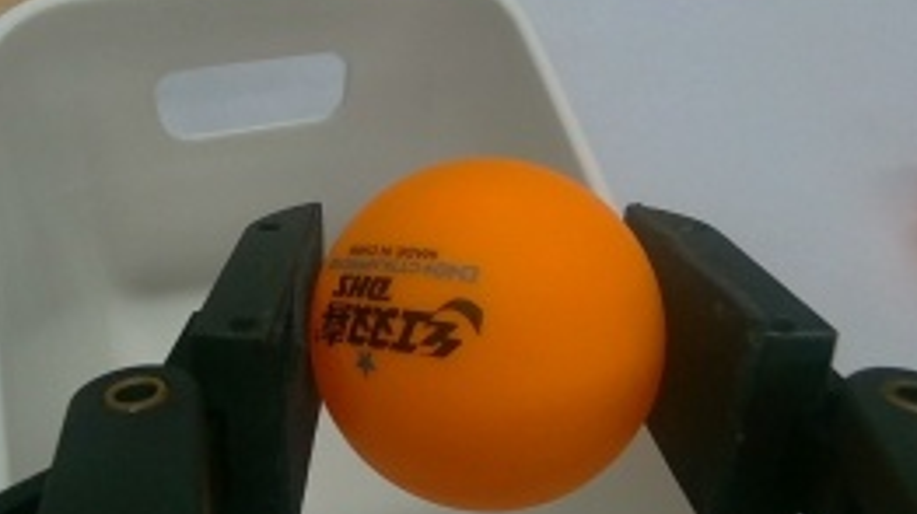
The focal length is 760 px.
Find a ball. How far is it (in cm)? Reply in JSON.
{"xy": [484, 333], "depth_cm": 7.9}
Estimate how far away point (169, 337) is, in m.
0.201
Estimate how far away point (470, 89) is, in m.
0.161
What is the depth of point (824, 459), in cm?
7.4
